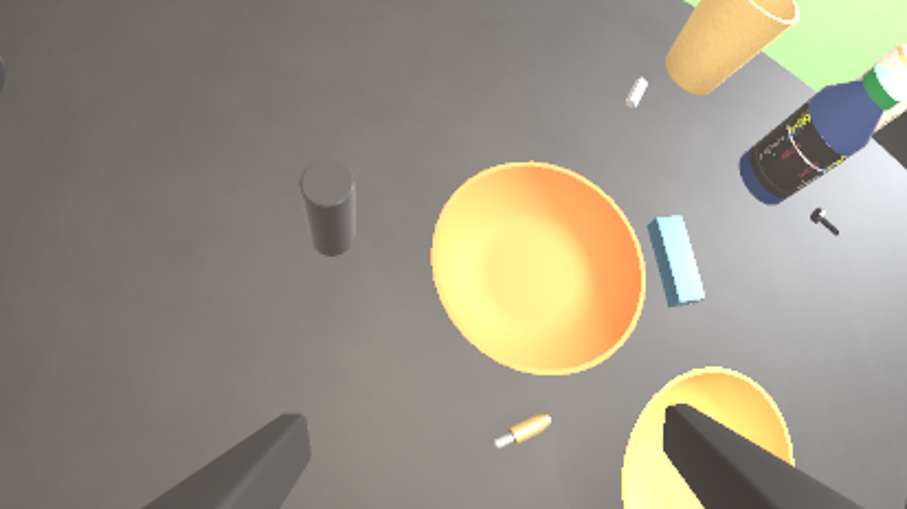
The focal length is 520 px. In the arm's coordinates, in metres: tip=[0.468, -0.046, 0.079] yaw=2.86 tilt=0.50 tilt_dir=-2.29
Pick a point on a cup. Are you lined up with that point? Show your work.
Cup: pixel (730, 25)
Spot straight below the gripper: (421, 441)
Gap right in the picture ≈ 0.207 m
Gap up in the picture ≈ 0.275 m
Picture right, in the arm's axes = (cos(yaw), sin(yaw)) = (cos(2.86), sin(2.86)) = (-0.961, 0.278)
Picture up, in the arm's axes = (-sin(yaw), cos(yaw)) = (-0.278, -0.961)
Move = gap right · picture right + gap up · picture up = 0.207 · (-0.961, 0.278) + 0.275 · (-0.278, -0.961) = (-0.275, -0.207) m
New position = tip + move = (0.468, -0.046) + (-0.275, -0.207) = (0.193, -0.253) m
Distance to move = √((-0.275)² + (-0.207)²) = 0.344 m
Lined up (within 0.02 m)? 0.344 ≥ 0.02, so no
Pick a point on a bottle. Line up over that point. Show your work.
Bottle: pixel (818, 137)
Spot straight below the gripper: (421, 441)
Gap right in the picture ≈ 0.262 m
Gap up in the picture ≈ 0.186 m
Picture right, in the arm's axes = (cos(yaw), sin(yaw)) = (cos(2.86), sin(2.86)) = (-0.961, 0.278)
Picture up, in the arm's axes = (-sin(yaw), cos(yaw)) = (-0.278, -0.961)
Move = gap right · picture right + gap up · picture up = 0.262 · (-0.961, 0.278) + 0.186 · (-0.278, -0.961) = (-0.303, -0.106) m
New position = tip + move = (0.468, -0.046) + (-0.303, -0.106) = (0.165, -0.152) m
Distance to move = √((-0.303)² + (-0.106)²) = 0.321 m
Lined up before the move (within 0.02 m)? 0.321 ≥ 0.02, so no
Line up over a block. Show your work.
Block: pixel (675, 262)
Spot straight below the gripper: (421, 441)
Gap right in the picture ≈ 0.164 m
Gap up in the picture ≈ 0.109 m
Picture right, in the arm's axes = (cos(yaw), sin(yaw)) = (cos(2.86), sin(2.86)) = (-0.961, 0.278)
Picture up, in the arm's axes = (-sin(yaw), cos(yaw)) = (-0.278, -0.961)
Move = gap right · picture right + gap up · picture up = 0.164 · (-0.961, 0.278) + 0.109 · (-0.278, -0.961) = (-0.188, -0.059) m
New position = tip + move = (0.468, -0.046) + (-0.188, -0.059) = (0.280, -0.105) m
Distance to move = √((-0.188)² + (-0.059)²) = 0.197 m
Lined up before the move (within 0.02 m)? 0.197 ≥ 0.02, so no
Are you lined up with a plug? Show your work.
Plug: pixel (523, 431)
Spot straight below the gripper: (421, 441)
Gap right in the picture ≈ 0.055 m
Gap up in the picture ≈ 0.004 m
Picture right, in the arm's axes = (cos(yaw), sin(yaw)) = (cos(2.86), sin(2.86)) = (-0.961, 0.278)
Picture up, in the arm's axes = (-sin(yaw), cos(yaw)) = (-0.278, -0.961)
Move = gap right · picture right + gap up · picture up = 0.055 · (-0.961, 0.278) + 0.004 · (-0.278, -0.961) = (-0.054, 0.011) m
New position = tip + move = (0.468, -0.046) + (-0.054, 0.011) = (0.414, -0.035) m
Distance to move = √((-0.054)² + 0.011²) = 0.055 m
Lined up (within 0.02 m)? 0.055 ≥ 0.02, so no
